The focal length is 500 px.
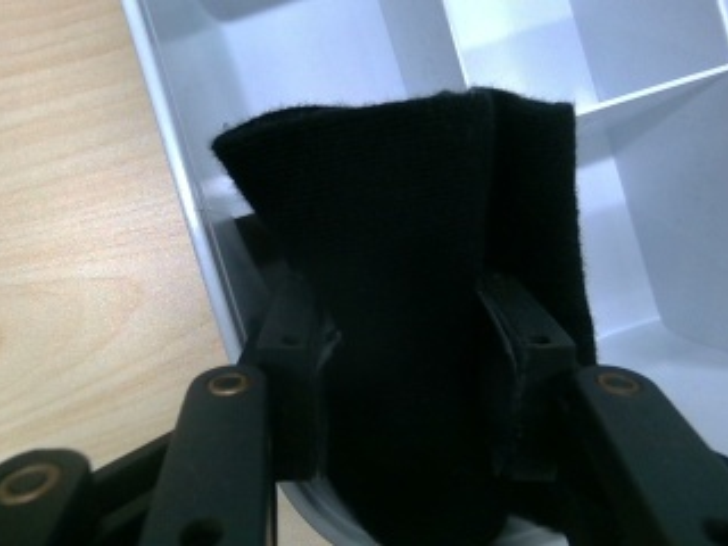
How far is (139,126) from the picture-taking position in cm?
16.1

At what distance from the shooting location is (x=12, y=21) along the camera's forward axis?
15.6 centimetres

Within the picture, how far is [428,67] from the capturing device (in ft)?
0.438

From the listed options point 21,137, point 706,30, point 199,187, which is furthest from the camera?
point 21,137

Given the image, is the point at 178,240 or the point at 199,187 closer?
the point at 199,187

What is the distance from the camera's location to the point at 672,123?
0.138 meters

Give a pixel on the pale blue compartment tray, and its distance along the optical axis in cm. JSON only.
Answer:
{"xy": [663, 228], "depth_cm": 15.5}

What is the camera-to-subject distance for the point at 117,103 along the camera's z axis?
0.160 metres

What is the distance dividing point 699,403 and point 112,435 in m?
0.174

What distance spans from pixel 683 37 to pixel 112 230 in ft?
0.569

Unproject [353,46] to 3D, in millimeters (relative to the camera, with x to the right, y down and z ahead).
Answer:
(-3, -74, 161)

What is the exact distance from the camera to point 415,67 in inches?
5.74

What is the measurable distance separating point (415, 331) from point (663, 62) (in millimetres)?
110

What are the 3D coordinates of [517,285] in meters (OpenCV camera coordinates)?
(0.028, 0.002, 0.092)

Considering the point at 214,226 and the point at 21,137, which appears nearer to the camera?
the point at 214,226

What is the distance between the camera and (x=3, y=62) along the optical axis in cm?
15.6

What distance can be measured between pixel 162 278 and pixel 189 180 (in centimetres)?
9.9

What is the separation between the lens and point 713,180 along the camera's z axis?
13.0 centimetres

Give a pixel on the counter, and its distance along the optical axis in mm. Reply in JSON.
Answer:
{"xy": [37, 228], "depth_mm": 159}

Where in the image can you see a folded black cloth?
[412, 283]
